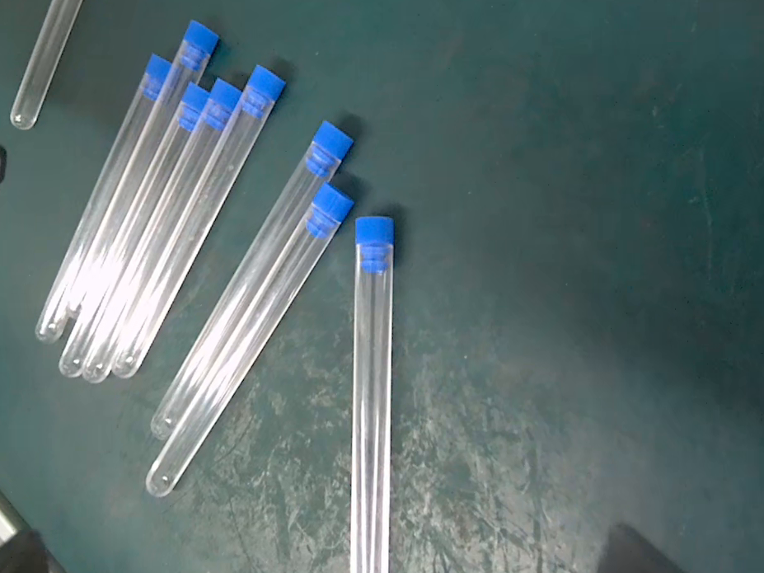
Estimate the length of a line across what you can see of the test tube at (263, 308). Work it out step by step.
Real size ≈ 16.5 cm
Edges: (148, 491), (338, 191)
Size in the image = √((338 - 148)² + (491 - 191)²) = 355 px
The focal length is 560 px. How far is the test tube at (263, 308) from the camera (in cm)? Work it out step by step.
Distance = focal length × real size / size in the image = 560 × 16.5 / 355 = 26.0 cm
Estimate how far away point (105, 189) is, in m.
0.312
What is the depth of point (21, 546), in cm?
9.2
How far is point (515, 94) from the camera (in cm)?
21.6
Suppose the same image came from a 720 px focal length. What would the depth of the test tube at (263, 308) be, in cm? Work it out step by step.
Distance = focal length × real size / size in the image = 720 × 16.5 / 355 = 33.5 cm
